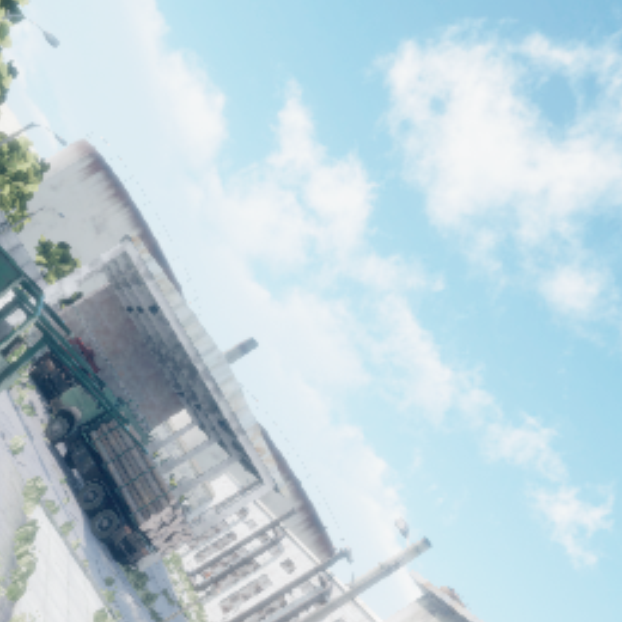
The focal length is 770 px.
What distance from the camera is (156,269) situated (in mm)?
33922

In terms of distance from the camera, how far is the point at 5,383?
37.6 feet

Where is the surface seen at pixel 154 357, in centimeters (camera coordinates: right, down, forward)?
(-1168, 348, 5474)

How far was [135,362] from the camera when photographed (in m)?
54.3

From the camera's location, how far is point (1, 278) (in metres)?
6.02

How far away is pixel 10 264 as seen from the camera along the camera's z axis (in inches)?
239

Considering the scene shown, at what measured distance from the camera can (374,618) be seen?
54.7 meters

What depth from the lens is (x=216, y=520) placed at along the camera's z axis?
3525 centimetres

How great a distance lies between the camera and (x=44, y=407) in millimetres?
40180

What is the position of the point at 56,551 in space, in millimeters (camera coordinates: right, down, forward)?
(-7208, 6823, 20149)

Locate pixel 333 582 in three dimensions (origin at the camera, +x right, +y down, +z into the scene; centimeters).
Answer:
(141, 2217, 6235)

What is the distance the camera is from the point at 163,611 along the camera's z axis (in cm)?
3806
